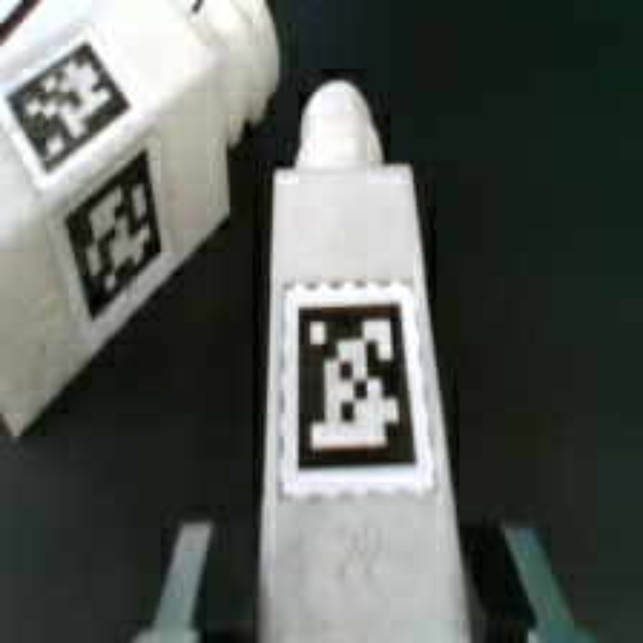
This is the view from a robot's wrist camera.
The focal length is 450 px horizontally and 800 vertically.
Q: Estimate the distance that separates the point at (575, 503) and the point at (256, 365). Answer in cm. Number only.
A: 8.1
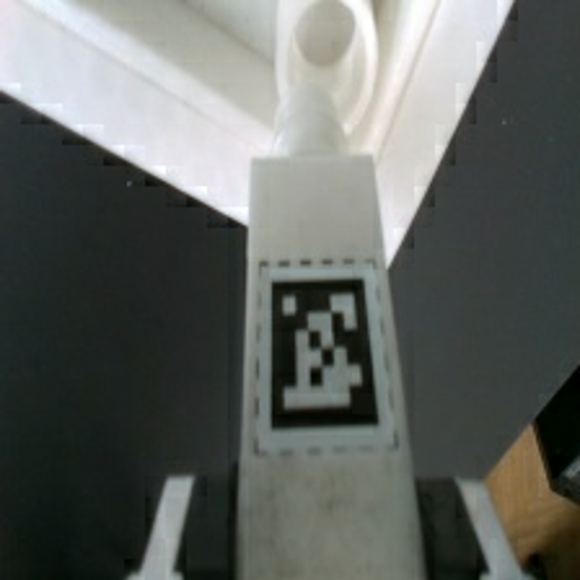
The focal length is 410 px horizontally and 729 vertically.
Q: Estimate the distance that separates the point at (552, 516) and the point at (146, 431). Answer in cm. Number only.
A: 210.7
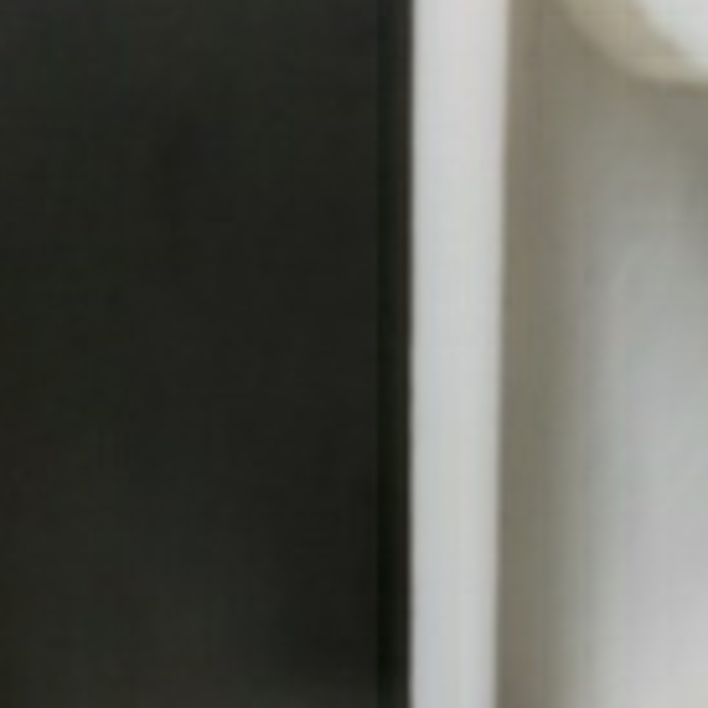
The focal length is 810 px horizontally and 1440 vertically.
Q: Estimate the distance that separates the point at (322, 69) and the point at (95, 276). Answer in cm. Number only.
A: 3.0
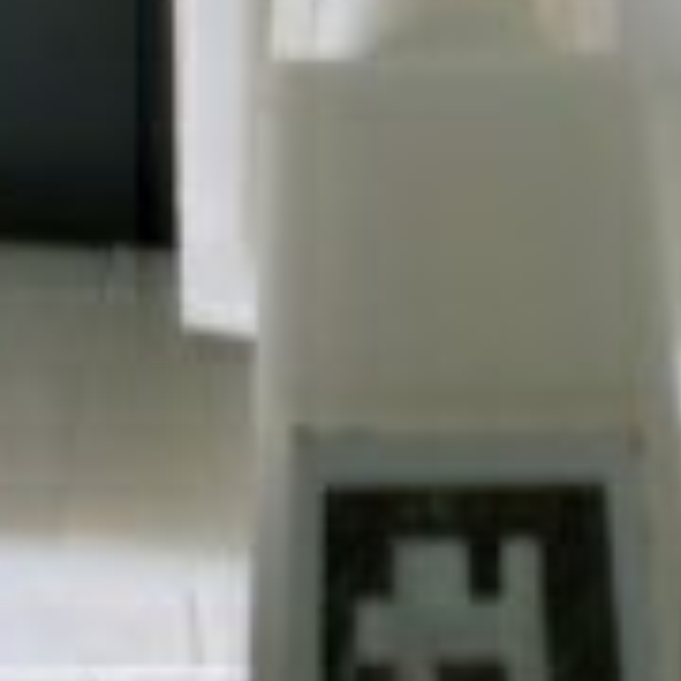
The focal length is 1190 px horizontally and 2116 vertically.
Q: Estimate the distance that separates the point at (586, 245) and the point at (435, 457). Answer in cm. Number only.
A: 1.4
